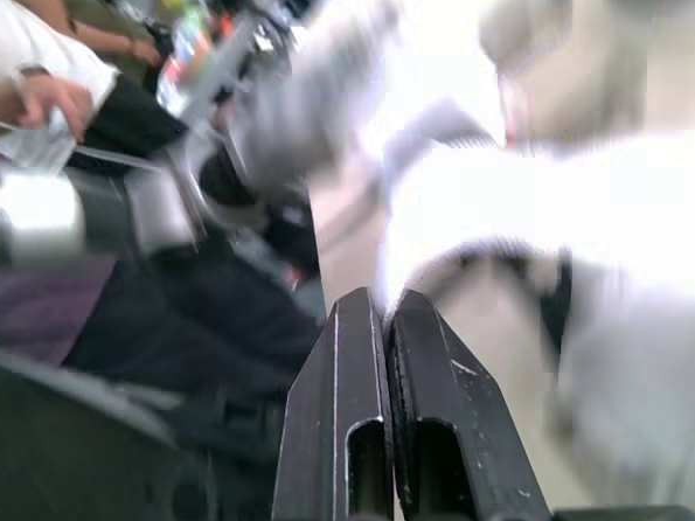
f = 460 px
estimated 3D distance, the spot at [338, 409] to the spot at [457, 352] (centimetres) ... 2.2
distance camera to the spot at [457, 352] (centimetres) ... 7.1
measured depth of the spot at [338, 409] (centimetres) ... 6.1
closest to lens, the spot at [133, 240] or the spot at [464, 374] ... spot at [464, 374]
